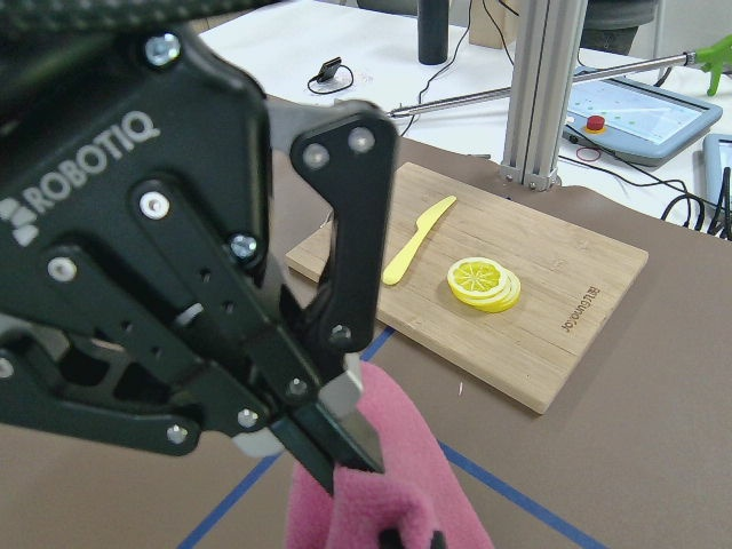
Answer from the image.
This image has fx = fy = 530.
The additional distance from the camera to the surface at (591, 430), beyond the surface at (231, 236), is 0.32m.
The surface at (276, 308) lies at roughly 0.14m from the camera.
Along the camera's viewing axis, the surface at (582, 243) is 0.59m out.
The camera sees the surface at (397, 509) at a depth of 0.15m.
